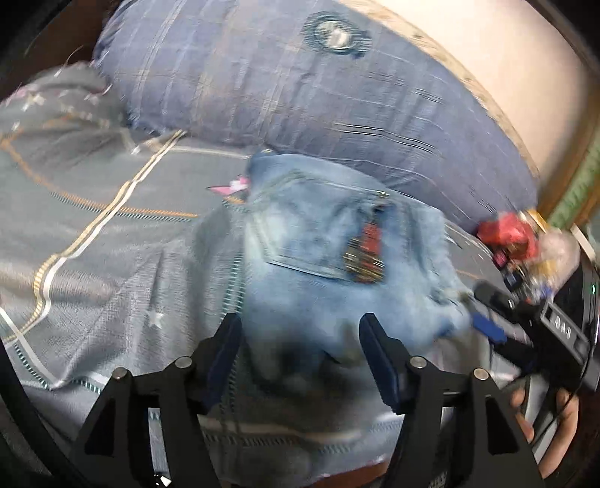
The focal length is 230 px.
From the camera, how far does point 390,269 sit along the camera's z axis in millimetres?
178

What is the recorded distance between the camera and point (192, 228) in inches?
7.58

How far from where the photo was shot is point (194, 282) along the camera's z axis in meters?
0.166

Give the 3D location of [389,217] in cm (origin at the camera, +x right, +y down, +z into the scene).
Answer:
(9.5, -4.3, 22.8)

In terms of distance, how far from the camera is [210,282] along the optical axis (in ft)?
0.577

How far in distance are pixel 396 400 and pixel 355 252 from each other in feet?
0.418

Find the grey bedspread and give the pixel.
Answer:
(93, 240)

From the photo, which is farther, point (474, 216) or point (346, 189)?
point (474, 216)

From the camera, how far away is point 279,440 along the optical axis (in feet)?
0.406

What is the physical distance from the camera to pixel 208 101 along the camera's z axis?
0.364 metres

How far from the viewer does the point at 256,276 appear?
6.23 inches

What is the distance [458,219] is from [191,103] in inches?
33.25

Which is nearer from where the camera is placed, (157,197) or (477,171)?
(157,197)

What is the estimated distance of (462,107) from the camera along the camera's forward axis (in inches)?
17.95

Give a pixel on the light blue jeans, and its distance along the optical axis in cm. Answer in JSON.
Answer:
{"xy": [330, 255], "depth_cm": 17.2}

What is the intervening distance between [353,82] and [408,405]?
1.865ft

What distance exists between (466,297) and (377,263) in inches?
4.93

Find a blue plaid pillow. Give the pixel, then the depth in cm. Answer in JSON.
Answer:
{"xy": [300, 86], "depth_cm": 38.9}

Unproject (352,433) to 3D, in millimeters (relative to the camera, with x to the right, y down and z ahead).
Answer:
(42, 141, 140)

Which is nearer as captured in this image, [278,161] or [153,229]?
[153,229]
